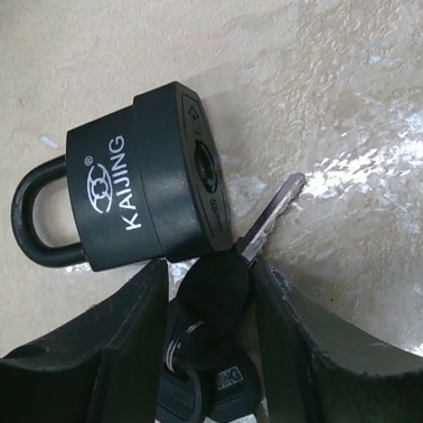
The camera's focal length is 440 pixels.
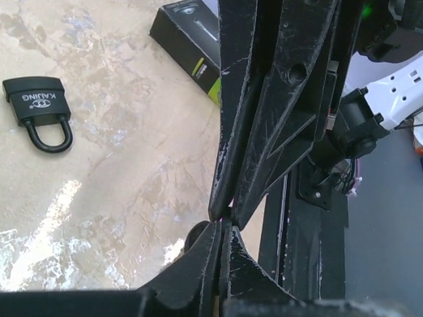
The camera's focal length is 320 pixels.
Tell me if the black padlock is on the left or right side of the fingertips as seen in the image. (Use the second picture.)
left
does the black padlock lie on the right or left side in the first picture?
left
